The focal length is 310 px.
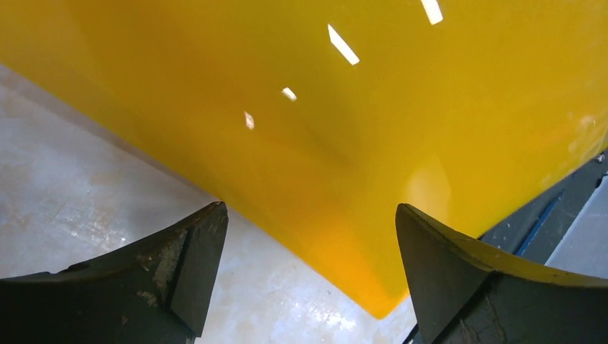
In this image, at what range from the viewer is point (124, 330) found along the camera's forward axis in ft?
0.23

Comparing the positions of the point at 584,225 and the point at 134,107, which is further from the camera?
the point at 584,225

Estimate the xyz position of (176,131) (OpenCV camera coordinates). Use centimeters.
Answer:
(-6.0, -1.8, 13.9)

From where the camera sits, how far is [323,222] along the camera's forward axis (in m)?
0.19

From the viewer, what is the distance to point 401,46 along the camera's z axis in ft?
0.55

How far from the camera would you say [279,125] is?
6.17 inches

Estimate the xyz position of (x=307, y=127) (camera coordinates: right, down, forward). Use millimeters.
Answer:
(-1, -23, 163)

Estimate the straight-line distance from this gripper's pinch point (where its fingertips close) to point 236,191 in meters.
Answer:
0.04

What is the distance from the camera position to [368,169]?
0.617 feet

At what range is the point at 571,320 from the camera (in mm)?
51

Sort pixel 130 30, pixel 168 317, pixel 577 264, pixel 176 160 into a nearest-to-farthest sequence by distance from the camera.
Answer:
1. pixel 168 317
2. pixel 130 30
3. pixel 176 160
4. pixel 577 264

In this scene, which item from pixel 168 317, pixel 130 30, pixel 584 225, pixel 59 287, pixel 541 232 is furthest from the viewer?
pixel 584 225

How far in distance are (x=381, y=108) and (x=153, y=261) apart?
0.458 ft

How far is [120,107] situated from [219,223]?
2.51 inches

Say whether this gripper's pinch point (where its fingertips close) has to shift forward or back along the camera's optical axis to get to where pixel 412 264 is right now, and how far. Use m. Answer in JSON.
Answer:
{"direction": "back", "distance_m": 0.026}

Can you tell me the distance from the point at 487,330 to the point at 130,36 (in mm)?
152

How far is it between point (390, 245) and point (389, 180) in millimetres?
51

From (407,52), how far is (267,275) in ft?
0.50

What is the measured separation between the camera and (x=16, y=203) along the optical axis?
0.401 feet

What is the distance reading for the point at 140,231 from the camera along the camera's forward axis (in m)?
0.15

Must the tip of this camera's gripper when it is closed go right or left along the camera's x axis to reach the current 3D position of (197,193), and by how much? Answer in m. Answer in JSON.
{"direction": "left", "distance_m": 0.055}

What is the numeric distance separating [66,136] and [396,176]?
172mm

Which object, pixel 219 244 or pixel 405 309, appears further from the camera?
pixel 405 309

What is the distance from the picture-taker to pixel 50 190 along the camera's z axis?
126 millimetres

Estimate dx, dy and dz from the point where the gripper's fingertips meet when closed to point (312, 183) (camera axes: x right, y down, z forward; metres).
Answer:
(0.002, -0.013, 0.027)

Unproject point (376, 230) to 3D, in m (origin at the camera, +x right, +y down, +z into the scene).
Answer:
(0.045, 0.039, 0.208)
